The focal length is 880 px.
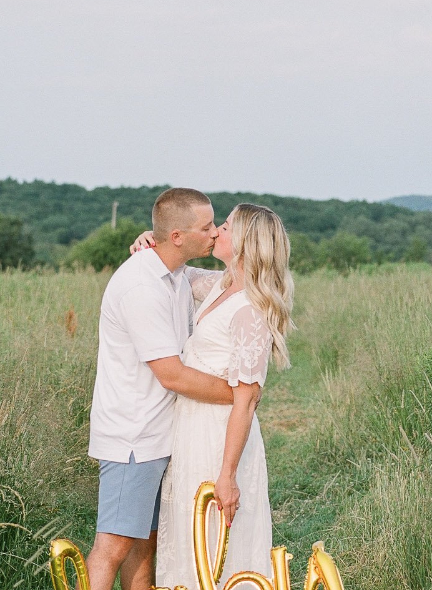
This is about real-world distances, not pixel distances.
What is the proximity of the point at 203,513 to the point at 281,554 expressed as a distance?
1.28ft

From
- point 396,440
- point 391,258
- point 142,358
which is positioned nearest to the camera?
point 142,358

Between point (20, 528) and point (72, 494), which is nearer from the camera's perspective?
point (20, 528)

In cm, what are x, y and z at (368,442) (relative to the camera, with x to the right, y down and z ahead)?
(119, 115, 698)

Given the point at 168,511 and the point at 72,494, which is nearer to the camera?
the point at 168,511

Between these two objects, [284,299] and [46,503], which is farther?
[46,503]

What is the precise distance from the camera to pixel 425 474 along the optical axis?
4.82 m

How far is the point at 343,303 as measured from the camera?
1327cm

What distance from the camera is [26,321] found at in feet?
29.9

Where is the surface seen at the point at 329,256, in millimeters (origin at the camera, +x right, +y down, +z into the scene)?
(5720, -1919, 44169)

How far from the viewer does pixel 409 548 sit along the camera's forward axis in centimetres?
423

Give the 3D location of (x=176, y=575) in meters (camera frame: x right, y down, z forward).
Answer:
(-0.18, 1.30, 4.21)

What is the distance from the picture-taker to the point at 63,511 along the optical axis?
544cm

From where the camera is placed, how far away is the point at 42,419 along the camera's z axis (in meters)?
5.93

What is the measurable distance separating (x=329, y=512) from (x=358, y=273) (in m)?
15.6

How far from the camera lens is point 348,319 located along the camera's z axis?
39.6 ft

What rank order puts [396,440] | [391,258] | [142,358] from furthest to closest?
[391,258] > [396,440] > [142,358]

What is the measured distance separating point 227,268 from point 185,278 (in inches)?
15.3

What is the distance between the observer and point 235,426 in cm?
390

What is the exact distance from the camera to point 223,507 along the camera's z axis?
12.8ft

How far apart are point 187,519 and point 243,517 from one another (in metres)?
0.26

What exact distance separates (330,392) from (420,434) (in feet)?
6.26

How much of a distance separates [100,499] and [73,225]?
208 feet
